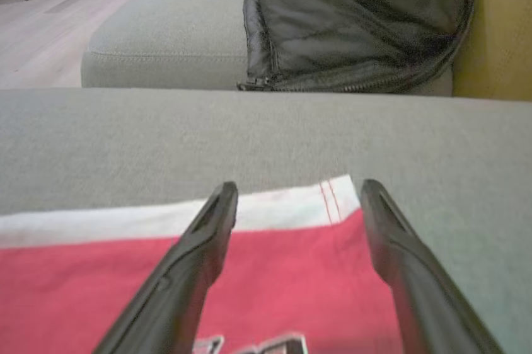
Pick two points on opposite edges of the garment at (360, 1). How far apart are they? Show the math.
True size ~ 29.0 cm
Endpoints: (244, 1), (473, 1)
Apparent size = 473 - 244 = 229 px
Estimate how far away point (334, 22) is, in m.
0.348
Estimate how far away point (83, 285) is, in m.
0.140
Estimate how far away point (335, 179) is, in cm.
19.5
